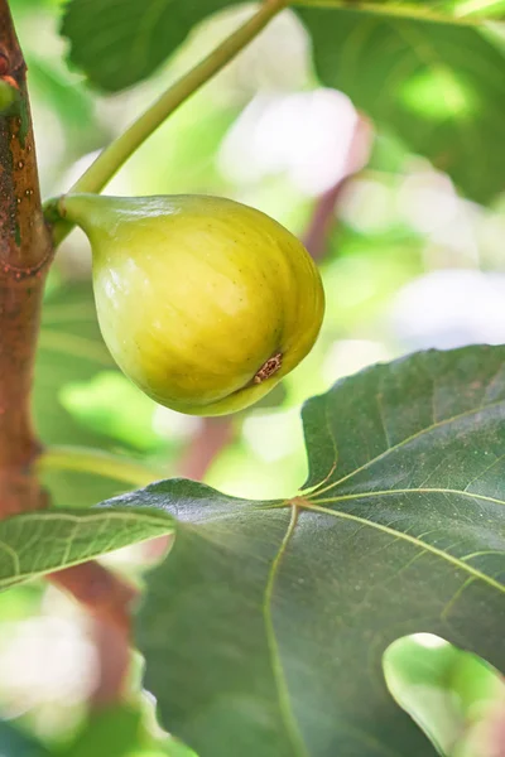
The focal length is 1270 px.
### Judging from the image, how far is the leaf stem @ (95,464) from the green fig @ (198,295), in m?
0.101 m

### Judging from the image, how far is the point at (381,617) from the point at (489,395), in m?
0.066 m

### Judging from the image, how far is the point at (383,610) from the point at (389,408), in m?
0.061 m

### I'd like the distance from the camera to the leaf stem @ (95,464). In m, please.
0.330 m

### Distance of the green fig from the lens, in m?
0.241 m

